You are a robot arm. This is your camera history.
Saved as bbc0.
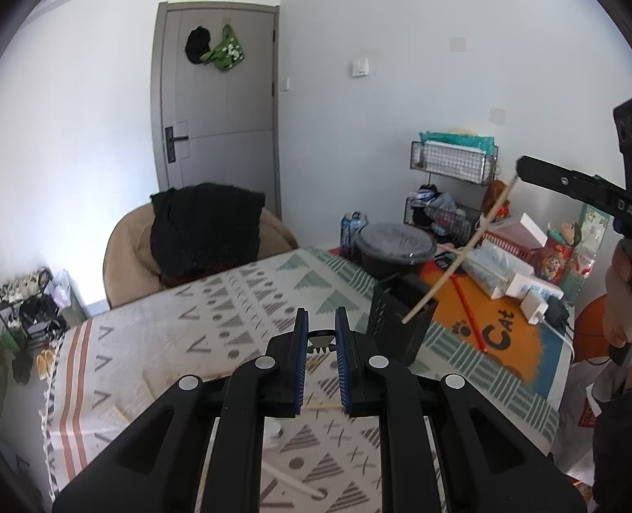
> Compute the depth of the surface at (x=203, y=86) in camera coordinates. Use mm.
1203 mm
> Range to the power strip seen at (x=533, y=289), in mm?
389 mm
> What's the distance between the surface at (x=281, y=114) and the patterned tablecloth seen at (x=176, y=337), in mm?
1631 mm
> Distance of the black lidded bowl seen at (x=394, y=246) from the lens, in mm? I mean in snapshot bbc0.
450 mm
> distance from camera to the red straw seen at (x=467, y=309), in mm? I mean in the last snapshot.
436 mm
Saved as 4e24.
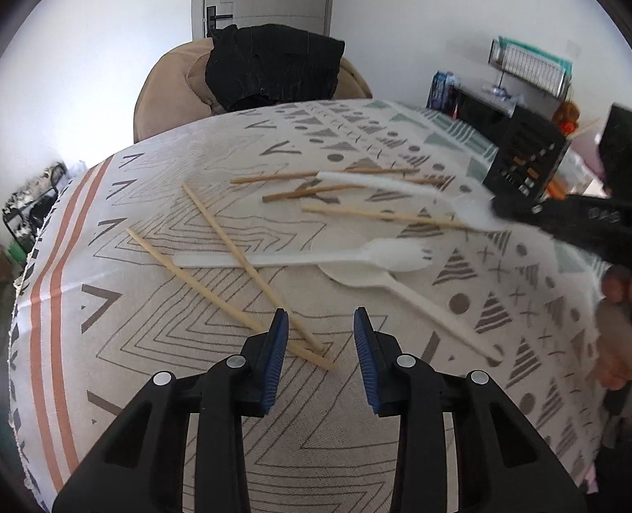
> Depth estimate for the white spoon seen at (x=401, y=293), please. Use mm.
149 mm
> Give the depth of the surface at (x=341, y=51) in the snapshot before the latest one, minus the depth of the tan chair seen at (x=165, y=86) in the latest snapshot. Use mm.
613 mm
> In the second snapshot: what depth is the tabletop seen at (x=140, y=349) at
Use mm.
118 mm
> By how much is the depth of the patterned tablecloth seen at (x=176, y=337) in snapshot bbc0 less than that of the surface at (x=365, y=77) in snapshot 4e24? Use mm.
784 mm
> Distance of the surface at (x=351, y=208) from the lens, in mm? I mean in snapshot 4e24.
206 mm
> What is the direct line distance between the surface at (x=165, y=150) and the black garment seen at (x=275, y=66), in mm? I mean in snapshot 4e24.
285 mm
